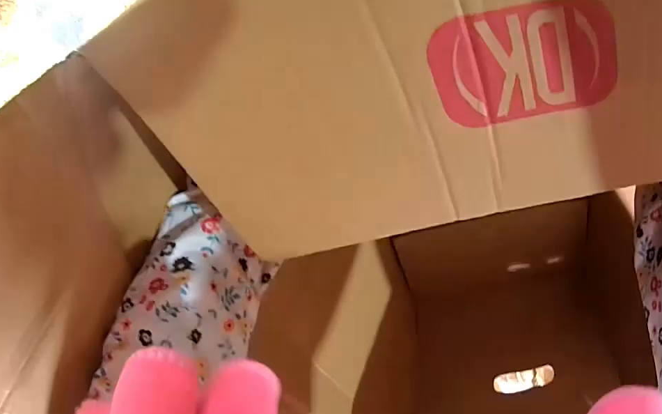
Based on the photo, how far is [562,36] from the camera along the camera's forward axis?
0.421 ft

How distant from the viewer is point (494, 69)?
0.14 metres

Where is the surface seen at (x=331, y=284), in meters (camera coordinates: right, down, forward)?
(0.001, 0.085, 0.467)

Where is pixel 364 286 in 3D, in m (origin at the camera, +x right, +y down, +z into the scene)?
(0.042, 0.098, 0.522)

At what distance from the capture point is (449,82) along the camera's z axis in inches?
5.91

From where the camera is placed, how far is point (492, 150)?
0.561ft

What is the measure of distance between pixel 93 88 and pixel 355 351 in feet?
1.30

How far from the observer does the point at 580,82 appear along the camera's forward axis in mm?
141

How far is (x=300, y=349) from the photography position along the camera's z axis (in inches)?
15.73

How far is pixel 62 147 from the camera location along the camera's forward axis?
164 millimetres

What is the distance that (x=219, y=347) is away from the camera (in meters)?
0.25

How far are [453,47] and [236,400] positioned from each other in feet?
0.46

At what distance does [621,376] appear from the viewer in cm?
48.9

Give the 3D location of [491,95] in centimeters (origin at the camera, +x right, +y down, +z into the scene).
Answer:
(6.0, -4.4, 15.2)
